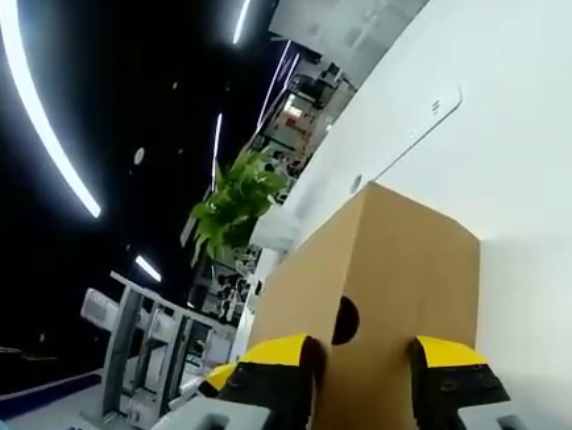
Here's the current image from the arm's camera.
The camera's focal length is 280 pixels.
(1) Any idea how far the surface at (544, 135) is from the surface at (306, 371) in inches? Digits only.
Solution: 7.8
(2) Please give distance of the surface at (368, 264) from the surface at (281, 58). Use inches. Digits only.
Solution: 232.5
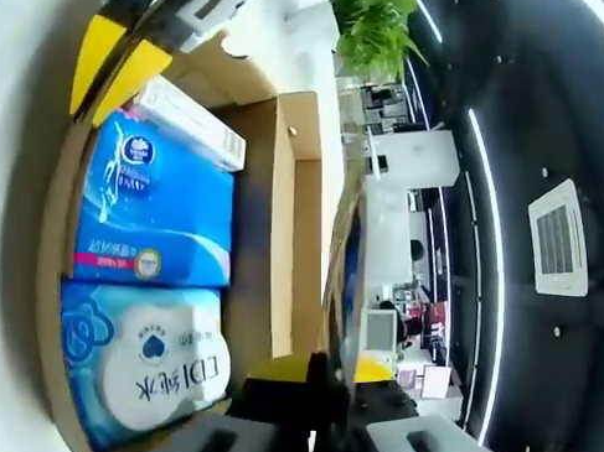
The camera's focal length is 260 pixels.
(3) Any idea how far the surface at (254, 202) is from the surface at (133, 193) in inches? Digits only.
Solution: 4.2
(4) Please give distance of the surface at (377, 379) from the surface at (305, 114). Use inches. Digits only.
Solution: 10.3
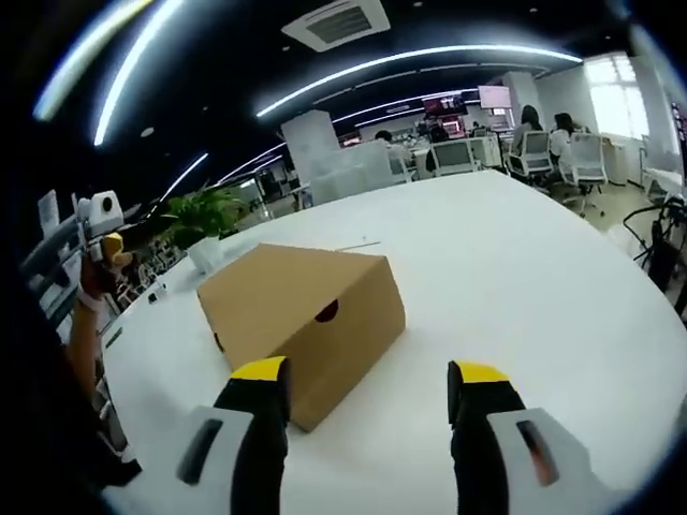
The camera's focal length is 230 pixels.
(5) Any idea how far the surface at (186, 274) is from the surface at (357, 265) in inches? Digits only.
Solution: 43.3
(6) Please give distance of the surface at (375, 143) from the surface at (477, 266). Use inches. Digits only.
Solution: 38.5
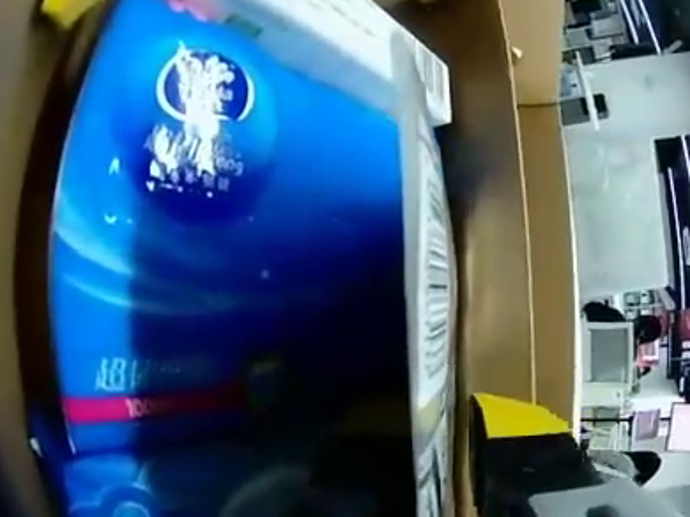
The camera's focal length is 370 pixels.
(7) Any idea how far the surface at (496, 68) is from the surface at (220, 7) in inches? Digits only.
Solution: 4.9
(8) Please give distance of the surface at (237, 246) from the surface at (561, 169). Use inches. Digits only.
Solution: 10.7
